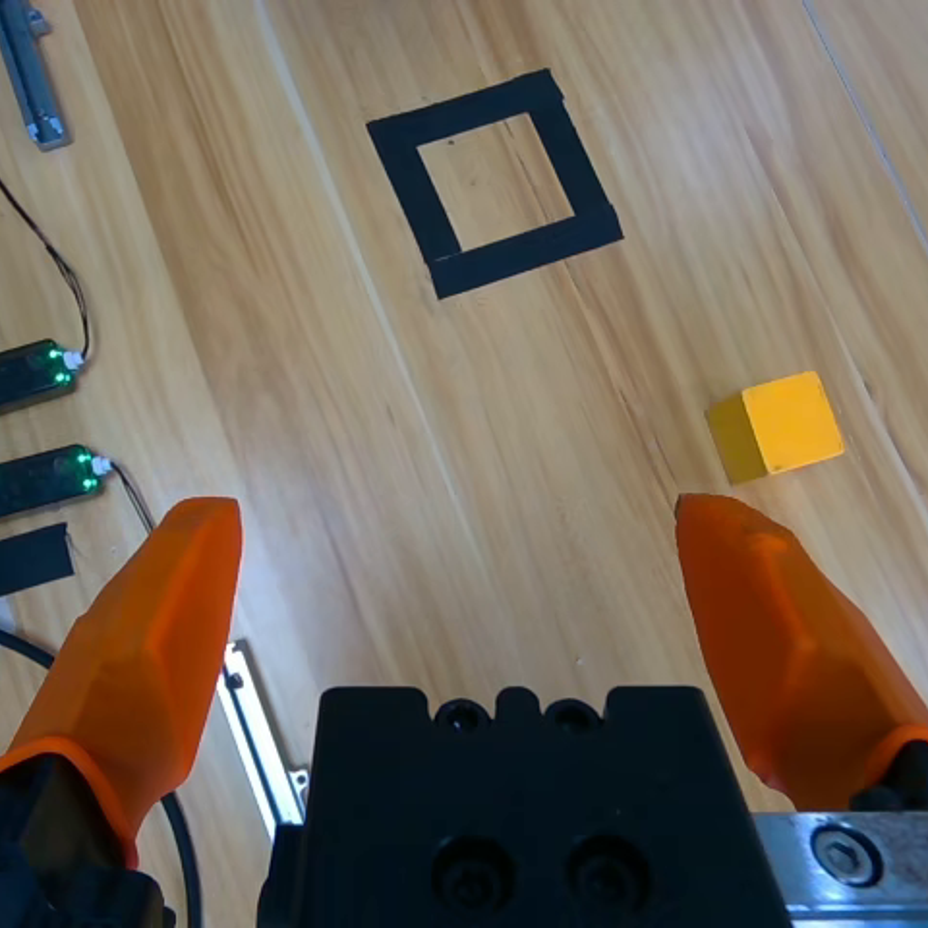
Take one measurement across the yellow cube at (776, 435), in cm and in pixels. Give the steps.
True span ≈ 3.9 cm
Edge pixels: (762, 386), (787, 469)
Apparent span = sqrt((787 - 762)^2 + (469 - 386)^2) = 87 px
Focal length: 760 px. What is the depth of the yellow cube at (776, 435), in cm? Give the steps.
Distance from the camera = focal length * true span / apparent span = 760 * 3.9 / 87 = 34.1 cm
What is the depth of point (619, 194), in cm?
39.0
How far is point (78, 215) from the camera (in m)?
0.368
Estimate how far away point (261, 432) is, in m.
0.359
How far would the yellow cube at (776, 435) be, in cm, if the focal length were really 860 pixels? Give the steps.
Distance from the camera = focal length * true span / apparent span = 860 * 3.9 / 87 = 38.6 cm
